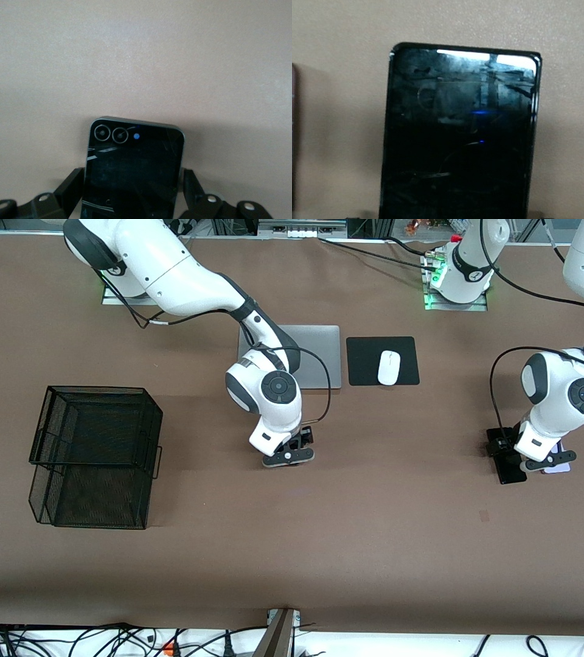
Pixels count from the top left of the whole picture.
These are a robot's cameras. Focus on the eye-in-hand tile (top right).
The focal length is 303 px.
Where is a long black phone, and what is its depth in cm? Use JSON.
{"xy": [459, 170], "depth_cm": 14.0}
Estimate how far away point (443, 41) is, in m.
0.148
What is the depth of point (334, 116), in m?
0.155
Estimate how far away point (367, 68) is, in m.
0.151
